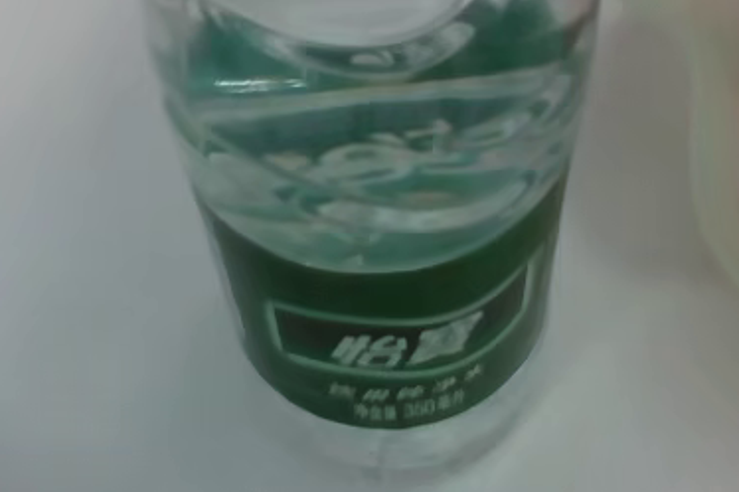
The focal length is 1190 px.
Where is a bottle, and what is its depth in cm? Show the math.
Pixel: (370, 210)
Opposite edges: (178, 148), (574, 148)
Size in pixels = 574 − 178 = 396 px
Real size ≈ 5.5 cm
Depth = focal length × real size ÷ size in pixels = 1190 × 5.5 ÷ 396 = 16.5 cm
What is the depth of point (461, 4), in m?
0.133
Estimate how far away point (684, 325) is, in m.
0.247
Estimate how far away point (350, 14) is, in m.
0.131
